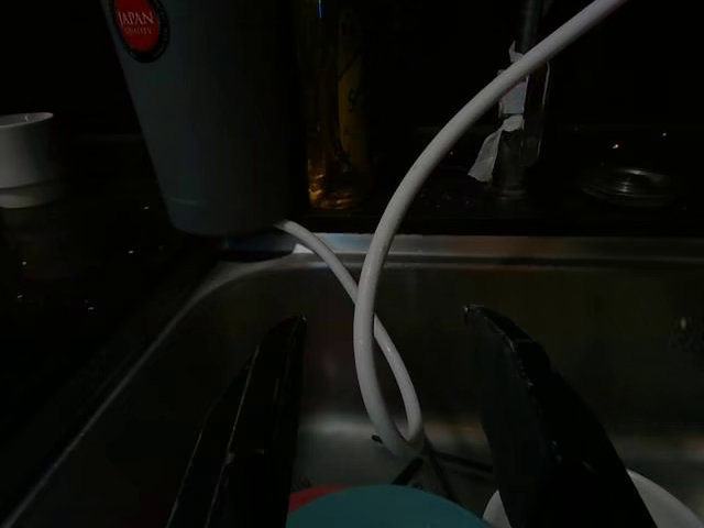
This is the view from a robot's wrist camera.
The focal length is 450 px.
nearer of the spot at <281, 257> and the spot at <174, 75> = The spot at <174, 75>.
